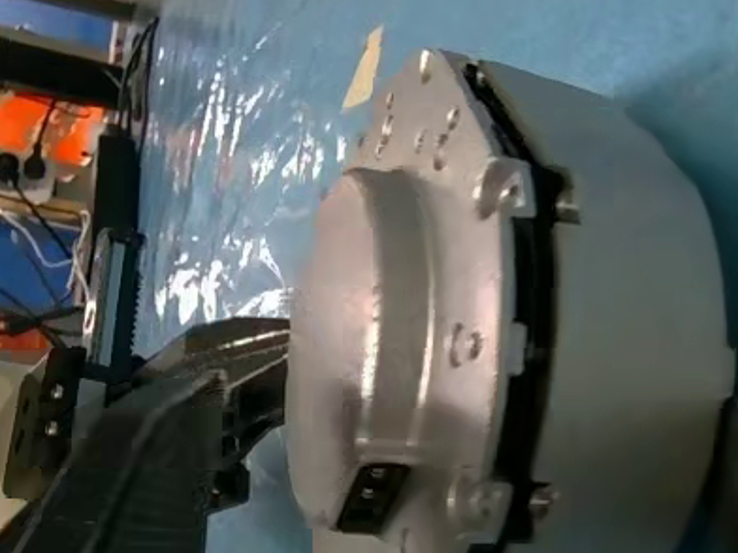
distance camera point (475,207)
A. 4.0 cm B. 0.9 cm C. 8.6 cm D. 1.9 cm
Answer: C.
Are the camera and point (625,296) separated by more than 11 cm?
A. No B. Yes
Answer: A.
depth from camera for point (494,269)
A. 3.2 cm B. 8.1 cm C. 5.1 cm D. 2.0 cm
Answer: B.
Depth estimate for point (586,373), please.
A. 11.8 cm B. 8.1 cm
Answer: B.
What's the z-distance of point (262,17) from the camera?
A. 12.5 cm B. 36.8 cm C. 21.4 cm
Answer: B.
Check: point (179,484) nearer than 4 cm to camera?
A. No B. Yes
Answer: A.
